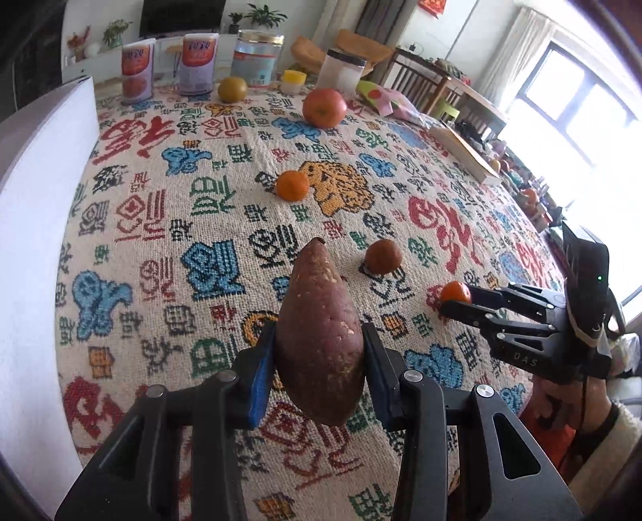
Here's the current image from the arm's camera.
If the image is read out row by row starting from the top, is the sweet potato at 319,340 reached before the small orange at 293,185?
No
If a point cloud filter discards everything beyond a cutoff distance, which of the sweet potato or the small orange at 293,185 could survive while the other is cut?
The sweet potato
Would a depth camera at this viewpoint give the small orange at 293,185 a greater depth reading than the sweet potato?
Yes
With a gradient filter shading the lower part of the frame, which of the small orange at 293,185 or the sweet potato receives heavier shading?
The sweet potato
